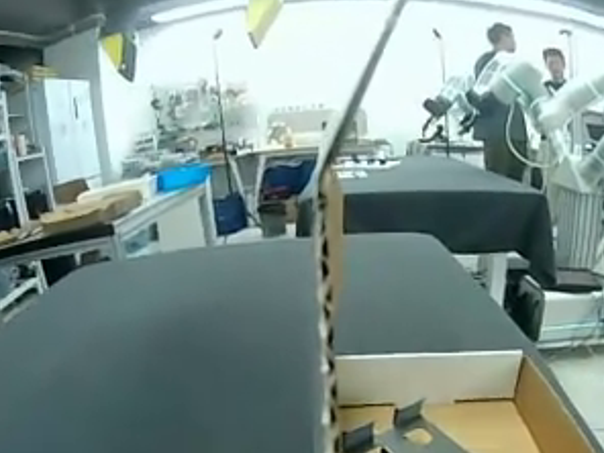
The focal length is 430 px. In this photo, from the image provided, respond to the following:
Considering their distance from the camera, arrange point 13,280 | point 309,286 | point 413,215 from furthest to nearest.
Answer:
point 13,280 → point 413,215 → point 309,286

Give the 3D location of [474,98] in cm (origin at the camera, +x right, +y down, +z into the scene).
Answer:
(57.9, -47.4, 137.7)

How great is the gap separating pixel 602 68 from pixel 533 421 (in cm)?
136.4

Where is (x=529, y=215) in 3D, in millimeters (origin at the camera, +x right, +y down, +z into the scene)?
(667, -66, 1158)

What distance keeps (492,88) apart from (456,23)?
141.88 inches

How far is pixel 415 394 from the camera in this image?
28.4 centimetres

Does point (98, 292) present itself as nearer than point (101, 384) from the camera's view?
No

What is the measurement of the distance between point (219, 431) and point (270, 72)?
473.6 cm

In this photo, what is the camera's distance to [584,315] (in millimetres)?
1482

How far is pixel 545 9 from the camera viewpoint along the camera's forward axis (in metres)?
3.941

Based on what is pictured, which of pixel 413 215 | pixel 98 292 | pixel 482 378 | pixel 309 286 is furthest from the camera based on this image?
pixel 413 215

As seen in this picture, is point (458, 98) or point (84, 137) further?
point (84, 137)

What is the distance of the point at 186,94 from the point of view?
475.3 cm

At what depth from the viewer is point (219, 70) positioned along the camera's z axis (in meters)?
4.541

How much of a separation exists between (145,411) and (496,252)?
1138 mm

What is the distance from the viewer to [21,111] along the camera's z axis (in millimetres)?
3200

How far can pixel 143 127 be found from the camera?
4.816 metres

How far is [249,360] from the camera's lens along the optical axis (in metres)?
0.371

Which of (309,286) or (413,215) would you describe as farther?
(413,215)

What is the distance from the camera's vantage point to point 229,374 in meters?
0.350

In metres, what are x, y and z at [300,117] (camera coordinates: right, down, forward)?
(-0.018, -1.232, 4.711)

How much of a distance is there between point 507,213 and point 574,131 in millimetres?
1030

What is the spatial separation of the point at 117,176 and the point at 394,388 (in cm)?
468.5
